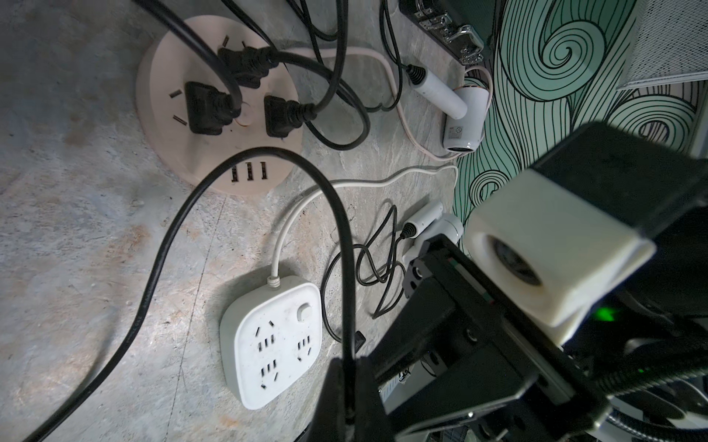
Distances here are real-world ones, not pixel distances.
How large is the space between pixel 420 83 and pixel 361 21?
13.5 cm

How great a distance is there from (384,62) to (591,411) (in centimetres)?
35.4

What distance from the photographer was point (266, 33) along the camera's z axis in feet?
0.683

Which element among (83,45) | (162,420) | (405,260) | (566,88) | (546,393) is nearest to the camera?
(546,393)

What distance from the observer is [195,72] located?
14.9 centimetres

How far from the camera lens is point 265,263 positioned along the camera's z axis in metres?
0.243

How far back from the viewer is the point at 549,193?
0.066 meters

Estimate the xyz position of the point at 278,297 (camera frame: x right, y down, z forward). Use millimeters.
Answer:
(-64, 60, 223)

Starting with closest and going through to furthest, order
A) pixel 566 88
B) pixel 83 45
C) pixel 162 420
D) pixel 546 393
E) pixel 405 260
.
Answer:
pixel 546 393 < pixel 83 45 < pixel 162 420 < pixel 405 260 < pixel 566 88

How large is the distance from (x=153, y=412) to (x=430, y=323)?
21.5 cm

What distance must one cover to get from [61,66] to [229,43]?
3.36 inches

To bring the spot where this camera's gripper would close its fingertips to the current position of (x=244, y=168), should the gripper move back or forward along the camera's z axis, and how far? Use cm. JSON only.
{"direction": "forward", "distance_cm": 8.7}

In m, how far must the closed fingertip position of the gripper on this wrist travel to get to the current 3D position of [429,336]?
0.052

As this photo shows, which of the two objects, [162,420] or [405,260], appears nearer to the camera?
[162,420]

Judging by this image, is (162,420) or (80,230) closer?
(80,230)

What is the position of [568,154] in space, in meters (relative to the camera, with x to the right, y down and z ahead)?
(0.060, -0.018, 0.067)

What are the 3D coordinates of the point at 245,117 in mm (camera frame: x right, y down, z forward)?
(-74, -72, 175)

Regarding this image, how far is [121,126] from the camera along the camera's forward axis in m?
0.149

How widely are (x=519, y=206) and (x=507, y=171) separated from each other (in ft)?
2.251

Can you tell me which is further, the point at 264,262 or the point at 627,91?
the point at 627,91

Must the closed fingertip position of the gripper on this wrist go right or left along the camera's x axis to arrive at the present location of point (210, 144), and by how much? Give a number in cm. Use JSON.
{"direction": "left", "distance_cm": 9.1}

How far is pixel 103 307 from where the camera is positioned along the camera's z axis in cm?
15.5

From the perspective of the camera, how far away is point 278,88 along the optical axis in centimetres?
19.3

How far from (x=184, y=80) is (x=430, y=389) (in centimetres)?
20.2

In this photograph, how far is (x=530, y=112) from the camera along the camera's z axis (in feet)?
1.924

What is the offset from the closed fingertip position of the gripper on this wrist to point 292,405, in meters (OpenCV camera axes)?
(-0.069, 0.154, 0.205)

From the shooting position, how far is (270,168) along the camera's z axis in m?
0.199
